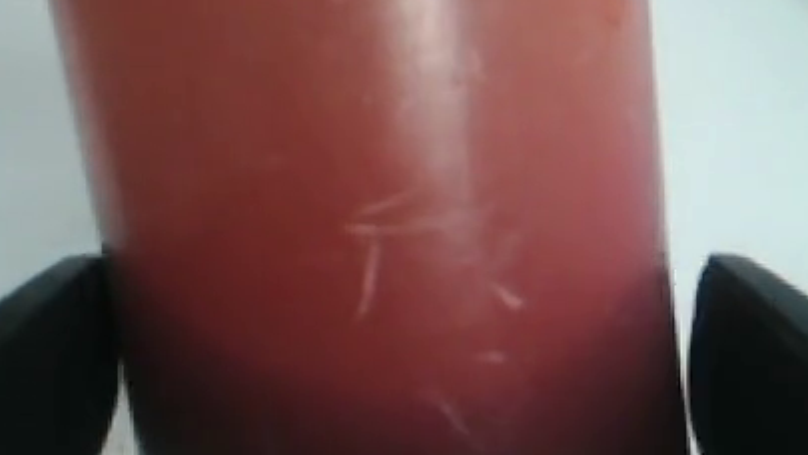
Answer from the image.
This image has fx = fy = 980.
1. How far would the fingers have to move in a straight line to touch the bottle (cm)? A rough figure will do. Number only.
5
